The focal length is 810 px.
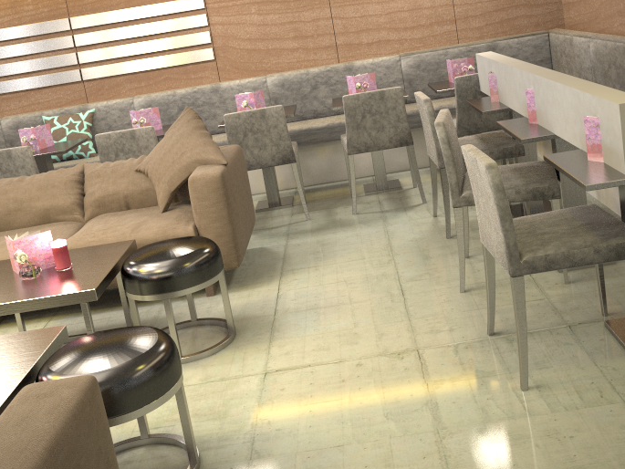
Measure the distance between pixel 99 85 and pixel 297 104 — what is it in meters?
1.60

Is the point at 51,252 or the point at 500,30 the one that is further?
the point at 500,30

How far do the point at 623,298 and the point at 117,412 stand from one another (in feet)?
6.60

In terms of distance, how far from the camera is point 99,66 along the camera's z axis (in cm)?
636

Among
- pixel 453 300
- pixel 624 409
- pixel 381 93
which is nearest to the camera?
pixel 624 409

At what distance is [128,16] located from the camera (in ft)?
20.5

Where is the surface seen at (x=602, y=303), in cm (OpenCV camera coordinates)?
(111, 26, 309)

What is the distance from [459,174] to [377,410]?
3.98 ft

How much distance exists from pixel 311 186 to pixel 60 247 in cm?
288

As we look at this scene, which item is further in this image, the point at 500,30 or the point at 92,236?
the point at 500,30

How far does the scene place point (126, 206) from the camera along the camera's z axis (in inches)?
174

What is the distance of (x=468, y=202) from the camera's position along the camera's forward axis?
3.47 meters

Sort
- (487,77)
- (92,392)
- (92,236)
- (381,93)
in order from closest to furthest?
(92,392) → (92,236) → (487,77) → (381,93)

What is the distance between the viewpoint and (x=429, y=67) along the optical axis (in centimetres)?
615

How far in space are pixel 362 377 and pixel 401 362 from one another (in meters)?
0.16

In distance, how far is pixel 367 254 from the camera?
4.32 meters

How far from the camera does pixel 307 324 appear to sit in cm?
355

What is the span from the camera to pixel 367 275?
4.01 m

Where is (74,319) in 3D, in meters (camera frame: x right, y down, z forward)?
(-1.18, 0.42, 4.12)

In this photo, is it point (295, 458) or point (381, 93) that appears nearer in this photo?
point (295, 458)

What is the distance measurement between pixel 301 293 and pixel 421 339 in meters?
0.88

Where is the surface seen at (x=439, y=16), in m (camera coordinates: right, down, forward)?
(1.00, -1.72, 6.21)

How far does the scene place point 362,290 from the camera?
382 cm
